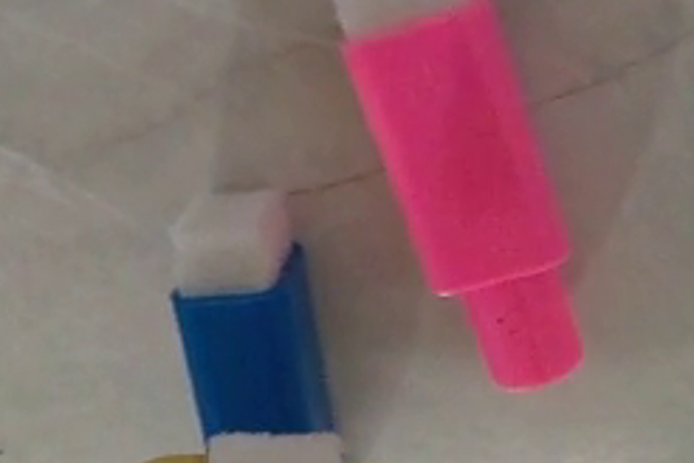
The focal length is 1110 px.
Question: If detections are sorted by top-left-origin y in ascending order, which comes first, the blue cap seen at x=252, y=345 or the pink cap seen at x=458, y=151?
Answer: the pink cap

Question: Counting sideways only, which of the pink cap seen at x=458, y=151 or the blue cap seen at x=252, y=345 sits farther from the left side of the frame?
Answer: the pink cap

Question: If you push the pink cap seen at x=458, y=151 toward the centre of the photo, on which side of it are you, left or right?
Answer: right

